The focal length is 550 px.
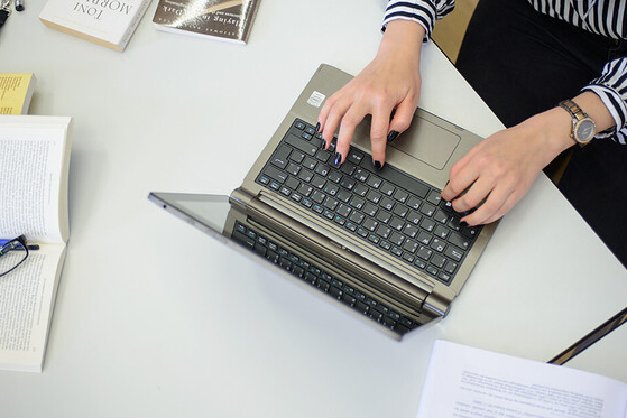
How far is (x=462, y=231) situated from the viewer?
713 millimetres

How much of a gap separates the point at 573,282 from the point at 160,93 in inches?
25.8

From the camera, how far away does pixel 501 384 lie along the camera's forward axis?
2.19ft

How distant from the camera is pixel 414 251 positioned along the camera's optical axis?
70 centimetres

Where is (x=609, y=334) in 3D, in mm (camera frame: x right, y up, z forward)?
(371, -157, 700)

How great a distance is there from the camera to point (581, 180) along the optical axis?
101 cm

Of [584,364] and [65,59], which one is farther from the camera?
[65,59]

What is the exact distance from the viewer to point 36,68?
2.94 ft

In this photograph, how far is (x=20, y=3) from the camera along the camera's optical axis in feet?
3.04

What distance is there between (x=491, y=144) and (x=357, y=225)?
213 millimetres

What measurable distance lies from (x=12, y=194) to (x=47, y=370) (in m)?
0.25

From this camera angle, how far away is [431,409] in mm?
670

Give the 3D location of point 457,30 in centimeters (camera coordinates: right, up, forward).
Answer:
(43, 53, 163)

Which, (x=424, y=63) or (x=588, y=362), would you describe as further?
(x=424, y=63)

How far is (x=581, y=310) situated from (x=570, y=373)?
0.08 metres

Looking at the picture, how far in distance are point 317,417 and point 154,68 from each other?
58 centimetres

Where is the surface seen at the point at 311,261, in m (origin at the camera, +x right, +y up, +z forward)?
(0.00, -0.07, 0.73)

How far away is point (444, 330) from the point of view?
2.33 feet

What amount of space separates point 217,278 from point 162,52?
1.28 ft

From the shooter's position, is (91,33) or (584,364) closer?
(584,364)

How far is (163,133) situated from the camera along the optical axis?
2.75ft
